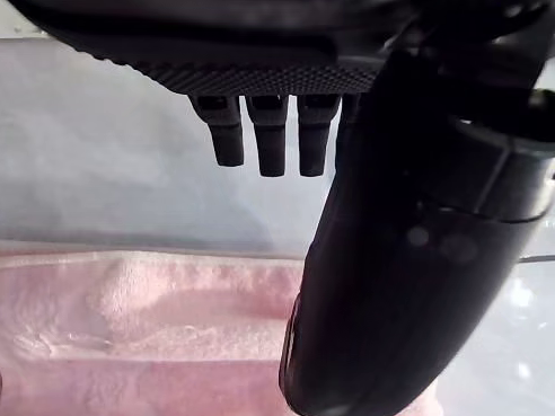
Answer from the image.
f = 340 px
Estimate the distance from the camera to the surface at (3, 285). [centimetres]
The depth is 24cm.
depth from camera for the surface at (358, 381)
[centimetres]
Its depth is about 8cm.
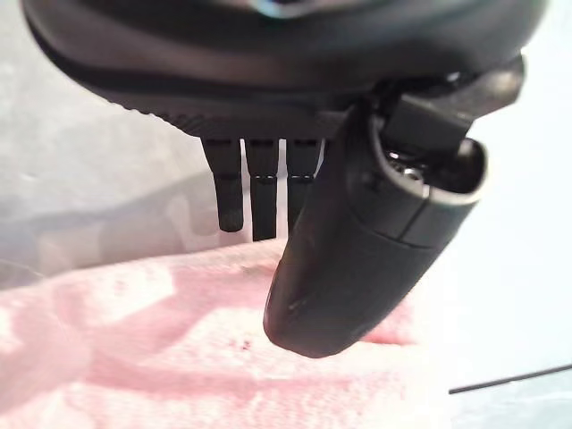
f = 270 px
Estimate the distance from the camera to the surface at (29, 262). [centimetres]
The depth is 18cm.
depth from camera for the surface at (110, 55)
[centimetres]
Its depth is about 5cm.
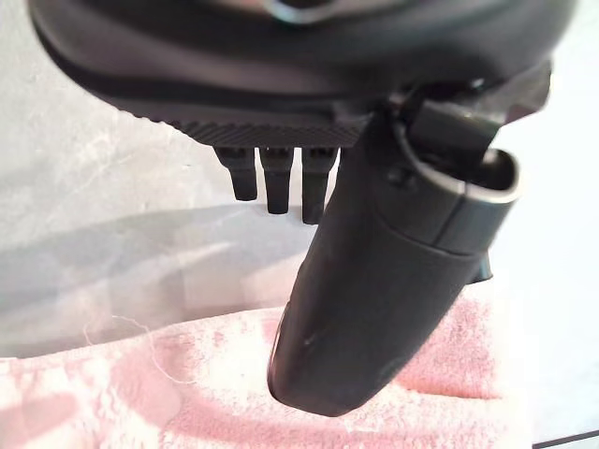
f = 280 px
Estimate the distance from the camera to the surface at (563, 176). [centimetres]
The depth is 19cm.
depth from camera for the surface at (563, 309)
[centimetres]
Its depth is about 20cm.
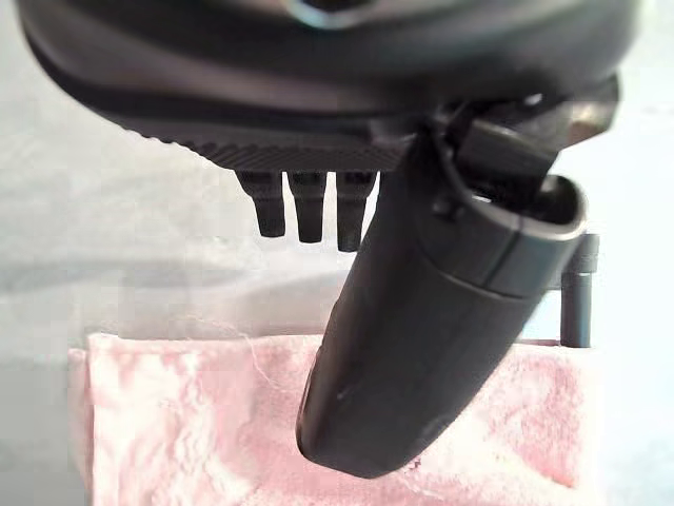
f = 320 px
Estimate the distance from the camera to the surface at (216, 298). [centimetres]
The depth is 23cm.
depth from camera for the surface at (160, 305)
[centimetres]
Its depth is about 23cm.
